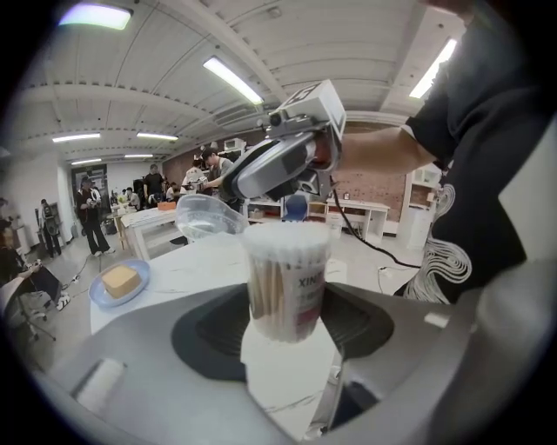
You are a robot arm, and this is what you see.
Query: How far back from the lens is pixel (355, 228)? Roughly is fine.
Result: 2.8 meters
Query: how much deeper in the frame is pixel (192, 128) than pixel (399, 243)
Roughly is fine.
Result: 0.9 meters
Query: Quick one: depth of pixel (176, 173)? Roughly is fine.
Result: 4.9 meters
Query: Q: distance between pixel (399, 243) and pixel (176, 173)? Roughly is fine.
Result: 8.2 meters
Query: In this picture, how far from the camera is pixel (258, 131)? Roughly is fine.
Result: 3.1 meters
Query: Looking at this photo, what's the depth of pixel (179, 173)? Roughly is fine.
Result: 4.8 meters
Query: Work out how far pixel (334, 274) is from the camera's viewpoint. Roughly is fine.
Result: 0.4 meters
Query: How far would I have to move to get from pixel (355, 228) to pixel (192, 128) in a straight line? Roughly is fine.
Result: 5.4 meters
